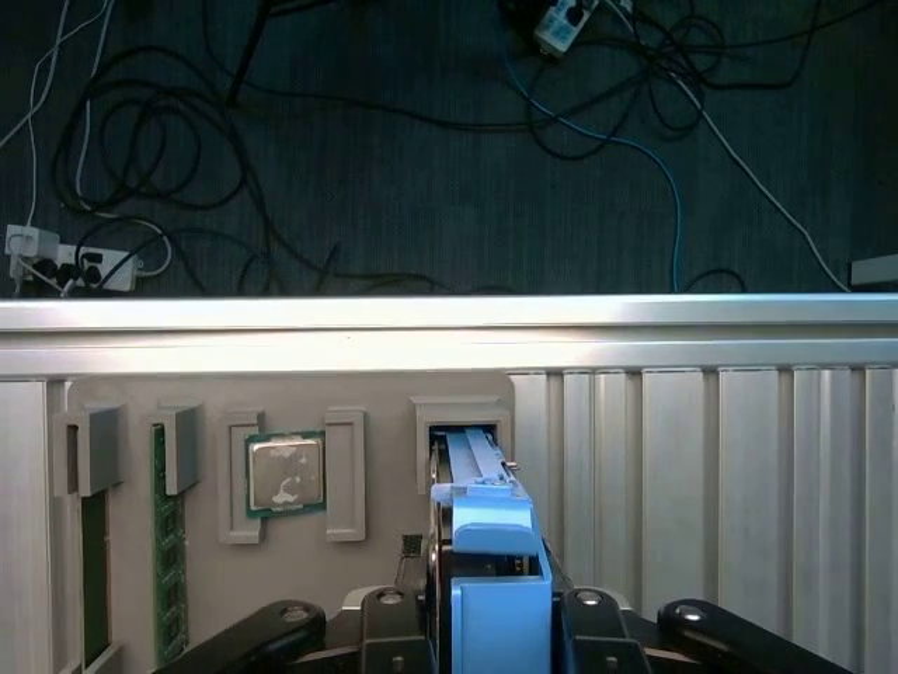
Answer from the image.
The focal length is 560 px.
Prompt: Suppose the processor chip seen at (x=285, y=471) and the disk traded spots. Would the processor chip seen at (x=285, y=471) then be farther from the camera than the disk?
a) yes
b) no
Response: b

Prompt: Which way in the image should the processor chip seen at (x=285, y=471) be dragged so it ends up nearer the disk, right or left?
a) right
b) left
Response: a

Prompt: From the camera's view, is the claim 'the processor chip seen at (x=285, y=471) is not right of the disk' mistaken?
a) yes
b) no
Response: b

